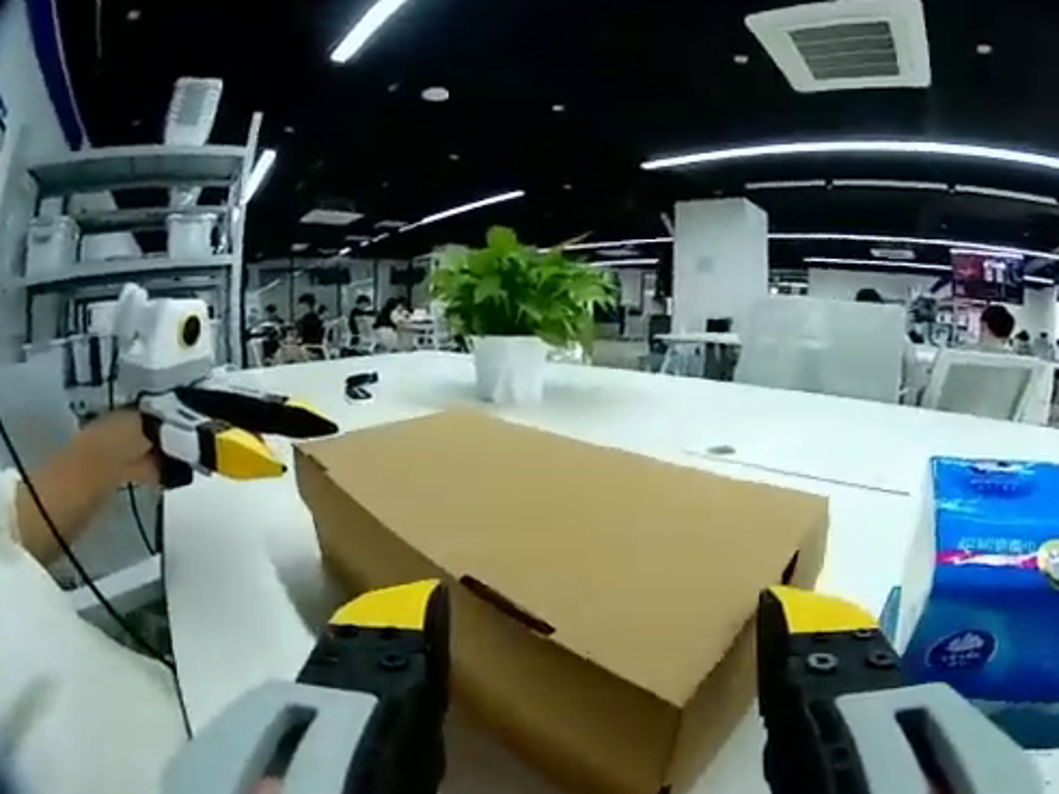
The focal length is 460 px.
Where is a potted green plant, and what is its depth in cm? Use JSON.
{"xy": [516, 300], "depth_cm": 79.7}
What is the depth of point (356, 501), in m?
0.19
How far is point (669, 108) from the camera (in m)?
3.04
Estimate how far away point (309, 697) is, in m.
0.05
